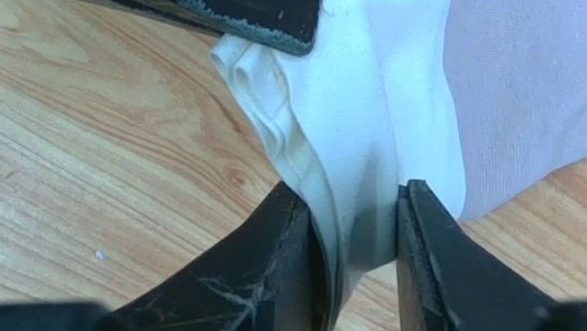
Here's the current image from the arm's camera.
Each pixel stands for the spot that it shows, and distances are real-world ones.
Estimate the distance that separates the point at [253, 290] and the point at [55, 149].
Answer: 12 centimetres
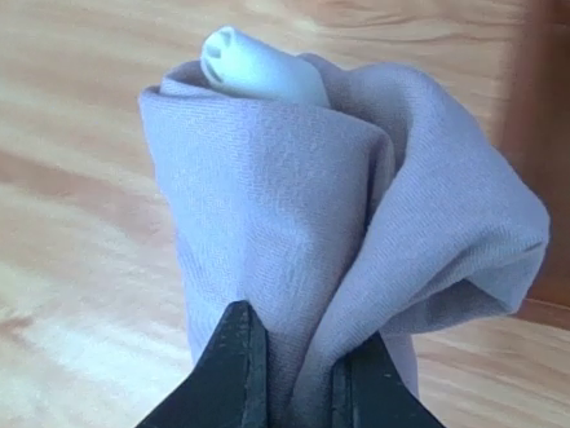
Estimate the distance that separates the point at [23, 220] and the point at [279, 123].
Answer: 24 centimetres
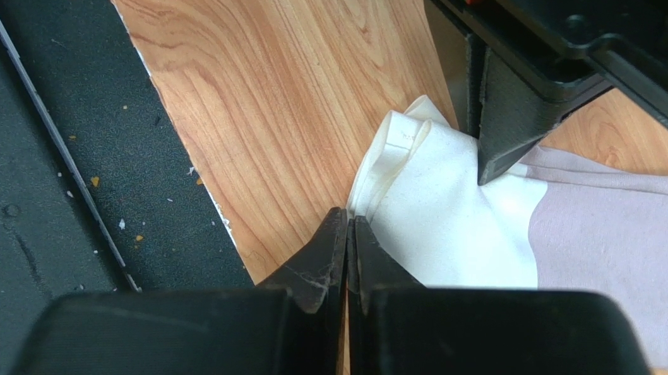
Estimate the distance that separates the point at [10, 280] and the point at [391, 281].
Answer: 12 centimetres
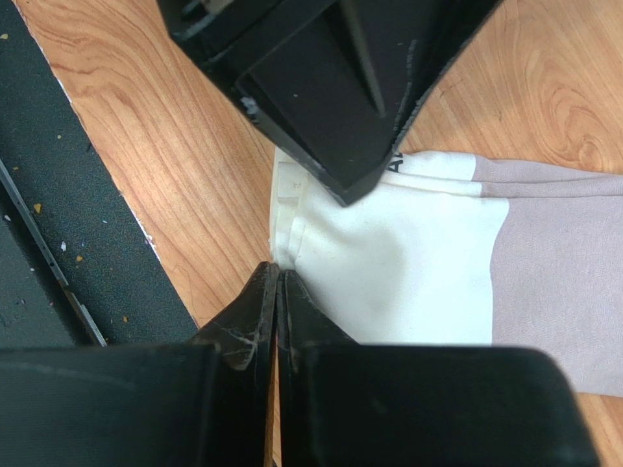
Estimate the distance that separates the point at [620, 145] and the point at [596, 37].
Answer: 5 centimetres
